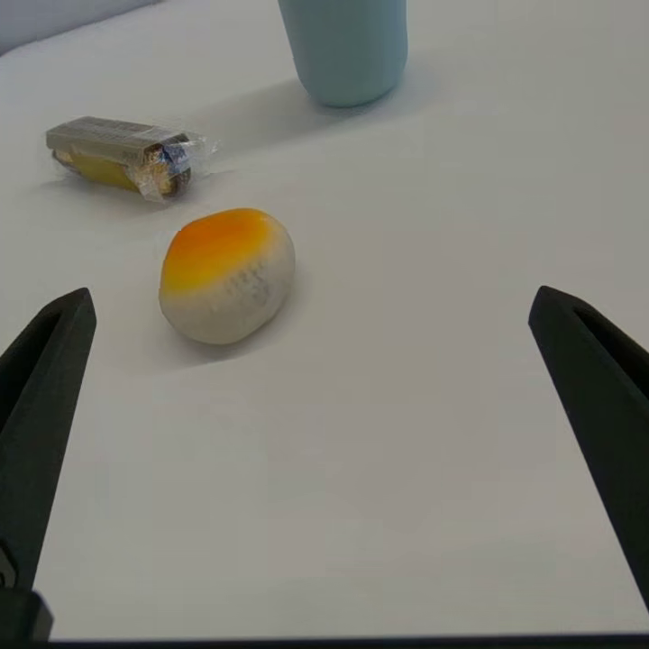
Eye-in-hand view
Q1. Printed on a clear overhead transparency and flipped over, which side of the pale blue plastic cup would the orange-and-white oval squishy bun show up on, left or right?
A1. right

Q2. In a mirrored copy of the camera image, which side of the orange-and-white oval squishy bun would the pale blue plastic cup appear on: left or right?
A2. left

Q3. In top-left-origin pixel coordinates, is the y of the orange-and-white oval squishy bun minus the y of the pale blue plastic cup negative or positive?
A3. positive

